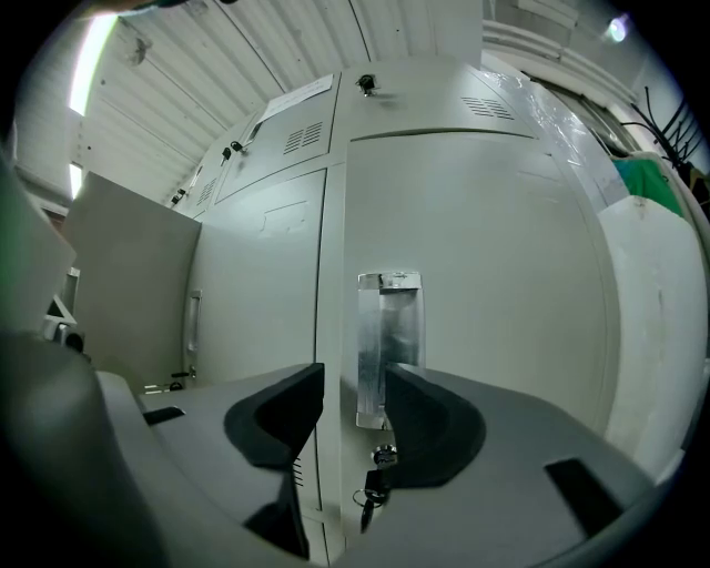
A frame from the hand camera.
How far does the metal pull handle at x=388, y=316 lie from the point of view of this shot in inches? Leave out the unit.
4
Estimate the distance from the camera to the surface at x=348, y=403. Report lengths in inches. Leave out the unit.
5
The surface at x=450, y=332 is how far from the camera in inches? Leave out the unit.
4
How far is the metal pull handle at x=388, y=316 from the surface at x=465, y=169 in inches? Leave out the unit.
6
How far do you reckon the surface at x=204, y=315 is from the surface at x=450, y=332 in inches? Leave out the unit.
12
